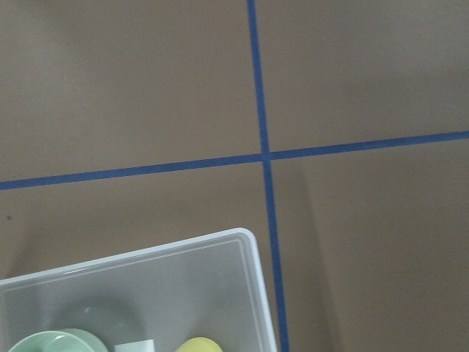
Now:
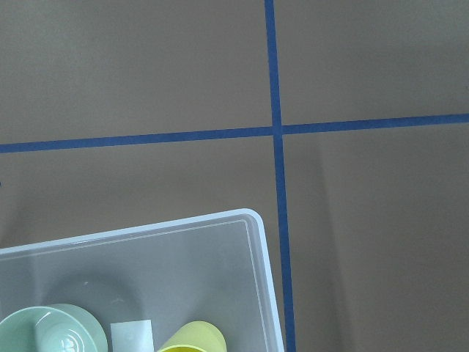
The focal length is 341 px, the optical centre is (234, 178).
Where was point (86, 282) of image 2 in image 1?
[91, 306]
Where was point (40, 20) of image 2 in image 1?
[49, 67]
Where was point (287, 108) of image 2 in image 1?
[273, 136]
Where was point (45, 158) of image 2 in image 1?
[53, 190]
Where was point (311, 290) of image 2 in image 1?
[304, 304]
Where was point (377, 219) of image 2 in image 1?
[361, 233]
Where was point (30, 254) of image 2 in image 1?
[38, 282]
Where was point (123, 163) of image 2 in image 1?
[125, 192]
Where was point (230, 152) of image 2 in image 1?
[223, 178]
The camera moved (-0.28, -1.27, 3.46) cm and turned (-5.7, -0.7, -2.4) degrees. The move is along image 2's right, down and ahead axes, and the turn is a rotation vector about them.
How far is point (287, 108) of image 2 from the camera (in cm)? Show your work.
In image 1: (273, 136)
Lens distortion: small
Corrected for the turn = (273, 136) rotated by (5.7, 0.7, 2.4) degrees = (280, 103)
Disparity in x = 280 − 287 = -7 px, too small to triangulate
Estimated depth ≈ 37.3 cm
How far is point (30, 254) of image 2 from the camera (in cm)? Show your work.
In image 1: (38, 282)
Lens distortion: small
Corrected for the turn = (38, 282) rotated by (5.7, 0.7, 2.4) degrees = (45, 237)
Disparity in y = 237 − 254 = -17 px
Pixels from centre = 237 − 178 = 59 px
Depth = (focal length × move down − pixels from centre × move ahead) ÷ disparity = (341 × (-1.27) − 59 × 3.46) ÷ (-17) = (-433.07 − 204.14) ÷ (-17) = -637.21 ÷ (-17) = 37.5 cm
